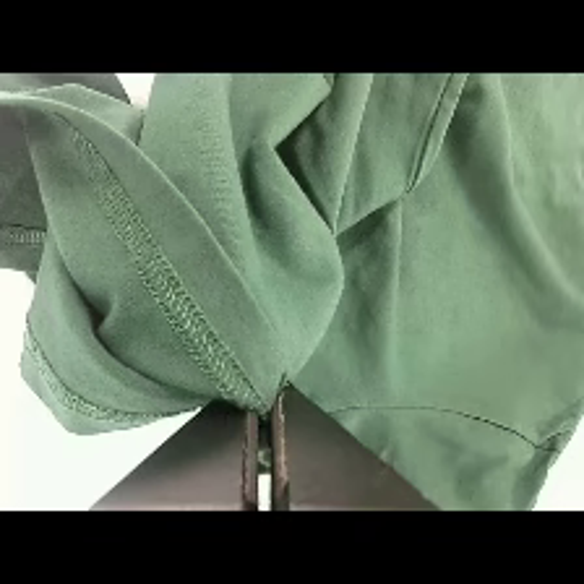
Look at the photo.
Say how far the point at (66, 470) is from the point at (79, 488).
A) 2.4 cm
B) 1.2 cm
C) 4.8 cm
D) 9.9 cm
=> B
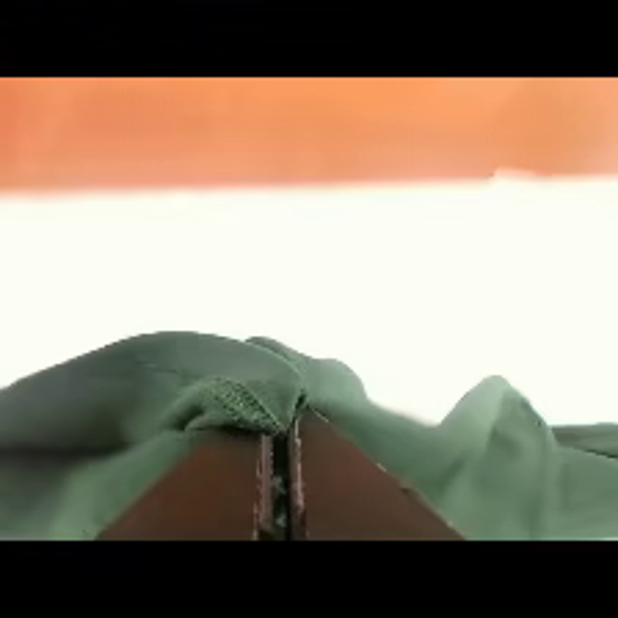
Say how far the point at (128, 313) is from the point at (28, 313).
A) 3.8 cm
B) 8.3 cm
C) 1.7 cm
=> B
